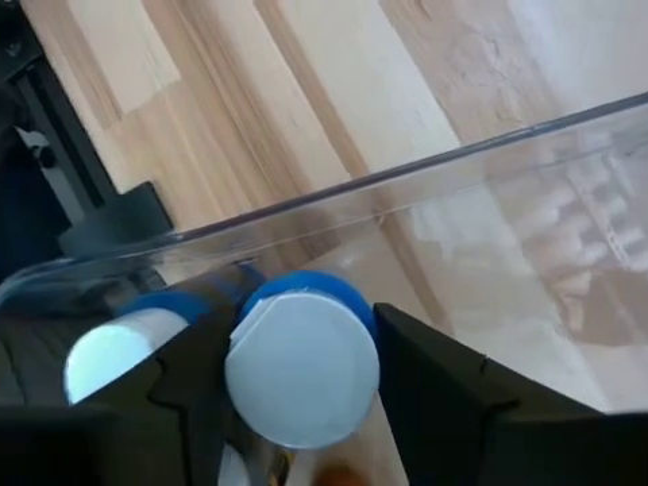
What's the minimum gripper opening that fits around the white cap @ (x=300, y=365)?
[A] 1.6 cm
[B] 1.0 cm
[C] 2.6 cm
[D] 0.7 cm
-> C
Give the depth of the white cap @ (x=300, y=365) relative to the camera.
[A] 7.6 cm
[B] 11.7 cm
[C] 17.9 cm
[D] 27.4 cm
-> A
